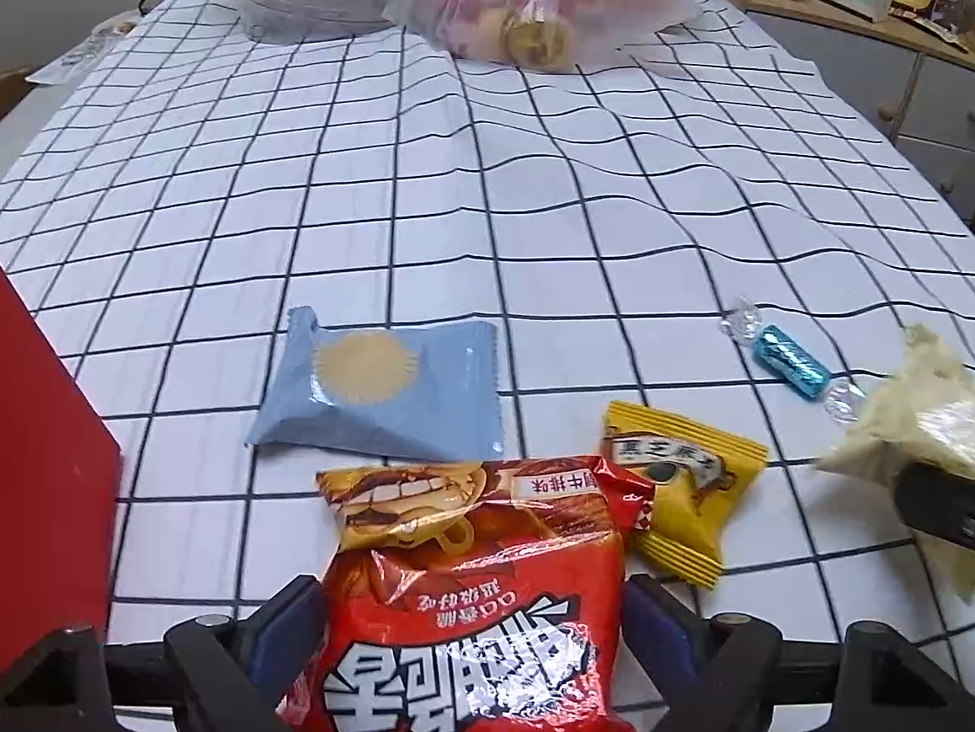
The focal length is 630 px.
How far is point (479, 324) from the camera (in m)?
0.244
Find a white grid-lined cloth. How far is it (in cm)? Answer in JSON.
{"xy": [481, 152], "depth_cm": 32.5}
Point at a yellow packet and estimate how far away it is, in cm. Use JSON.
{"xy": [684, 498], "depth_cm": 17.4}
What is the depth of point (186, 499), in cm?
20.4
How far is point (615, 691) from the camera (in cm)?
16.6
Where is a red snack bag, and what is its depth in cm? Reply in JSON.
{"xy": [473, 633], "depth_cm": 12.8}
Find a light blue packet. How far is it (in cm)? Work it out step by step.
Pixel: (379, 397)
Edge pixels: (274, 377), (498, 394)
Apparent size = √((498 - 274)² + (394 - 377)²) = 225 px
Real size ≈ 8.1 cm
Depth = focal length × real size / apparent size = 630 × 8.1 / 225 = 22.7 cm
